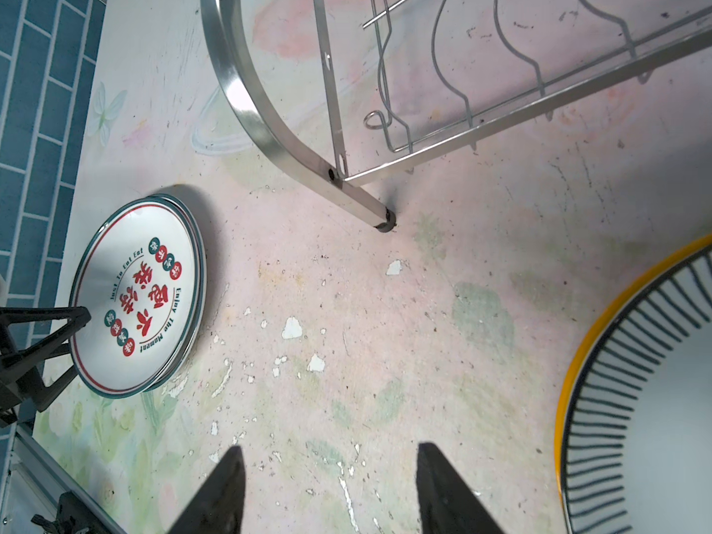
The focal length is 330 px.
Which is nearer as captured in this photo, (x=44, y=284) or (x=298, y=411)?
(x=298, y=411)

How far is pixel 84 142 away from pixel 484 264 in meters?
0.620

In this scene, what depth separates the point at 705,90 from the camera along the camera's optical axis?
185 millimetres

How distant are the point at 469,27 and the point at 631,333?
0.679 ft

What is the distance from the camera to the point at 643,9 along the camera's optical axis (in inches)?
7.87

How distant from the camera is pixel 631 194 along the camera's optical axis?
192 mm

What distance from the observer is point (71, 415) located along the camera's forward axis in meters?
0.429

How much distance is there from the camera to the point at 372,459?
0.236m

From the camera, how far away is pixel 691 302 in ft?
0.468

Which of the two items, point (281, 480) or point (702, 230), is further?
point (281, 480)

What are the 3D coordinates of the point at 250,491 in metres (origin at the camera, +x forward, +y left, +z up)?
(0.279, 0.092, -0.180)

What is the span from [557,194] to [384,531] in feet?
0.748

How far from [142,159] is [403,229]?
0.380 metres

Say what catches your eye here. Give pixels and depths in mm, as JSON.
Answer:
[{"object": "striped plate", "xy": [666, 397], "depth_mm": 154}]

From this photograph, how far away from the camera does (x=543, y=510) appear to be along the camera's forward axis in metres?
0.192

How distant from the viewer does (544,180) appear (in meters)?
0.211

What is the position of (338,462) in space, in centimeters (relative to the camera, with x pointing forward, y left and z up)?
(24.7, 1.4, -13.5)

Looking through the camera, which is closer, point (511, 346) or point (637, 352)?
point (637, 352)
